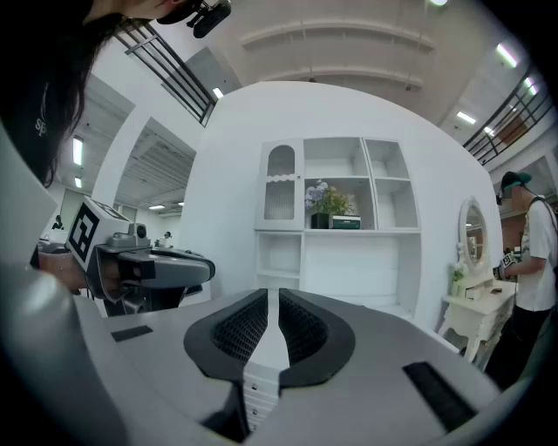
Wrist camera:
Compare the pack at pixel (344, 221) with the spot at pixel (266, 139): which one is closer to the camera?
pack at pixel (344, 221)
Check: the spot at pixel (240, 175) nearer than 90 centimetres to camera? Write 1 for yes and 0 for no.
0
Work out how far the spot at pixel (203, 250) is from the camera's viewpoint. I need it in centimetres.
116.2
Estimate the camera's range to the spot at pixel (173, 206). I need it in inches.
152.8
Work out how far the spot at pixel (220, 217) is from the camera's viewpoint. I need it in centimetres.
116.7
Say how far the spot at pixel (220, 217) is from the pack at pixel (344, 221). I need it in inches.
40.6
